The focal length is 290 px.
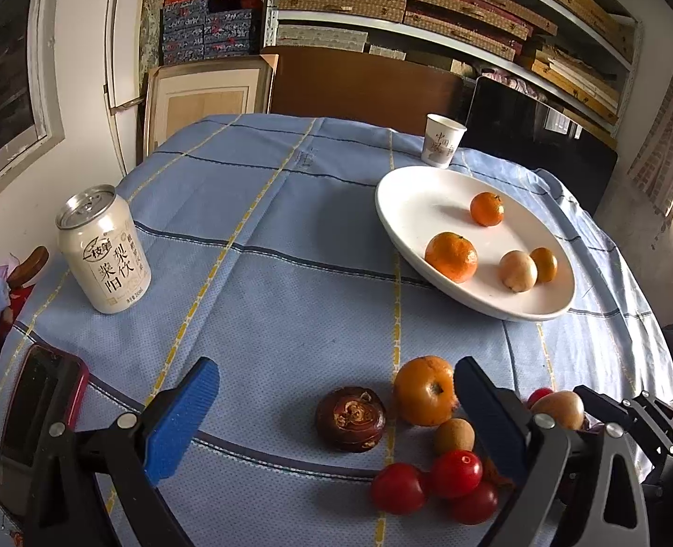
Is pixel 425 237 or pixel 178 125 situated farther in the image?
pixel 178 125

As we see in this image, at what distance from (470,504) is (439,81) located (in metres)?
1.368

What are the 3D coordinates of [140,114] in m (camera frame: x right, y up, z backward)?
(-0.997, 0.817, -1.052)

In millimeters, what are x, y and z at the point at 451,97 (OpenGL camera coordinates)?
(508, 784, -1036)

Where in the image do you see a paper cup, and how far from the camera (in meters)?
[442,140], 0.426 meters

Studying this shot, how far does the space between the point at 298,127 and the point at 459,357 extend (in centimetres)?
49.3

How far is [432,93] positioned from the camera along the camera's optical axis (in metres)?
1.039

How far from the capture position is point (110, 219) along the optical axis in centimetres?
14.8

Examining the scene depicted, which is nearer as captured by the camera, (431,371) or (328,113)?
(431,371)

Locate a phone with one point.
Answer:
(40,408)

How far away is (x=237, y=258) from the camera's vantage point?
0.808 ft

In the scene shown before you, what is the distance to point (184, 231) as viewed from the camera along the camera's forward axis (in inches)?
10.28

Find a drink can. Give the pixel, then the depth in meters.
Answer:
[103,249], 0.147 meters

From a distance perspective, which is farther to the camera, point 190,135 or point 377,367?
point 190,135

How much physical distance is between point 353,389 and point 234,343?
0.292 ft

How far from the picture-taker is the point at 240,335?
0.196m

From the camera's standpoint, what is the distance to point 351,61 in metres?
0.991

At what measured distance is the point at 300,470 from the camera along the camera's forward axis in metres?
0.137

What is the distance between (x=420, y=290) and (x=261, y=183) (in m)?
0.230

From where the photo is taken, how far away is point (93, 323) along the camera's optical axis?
0.172 metres
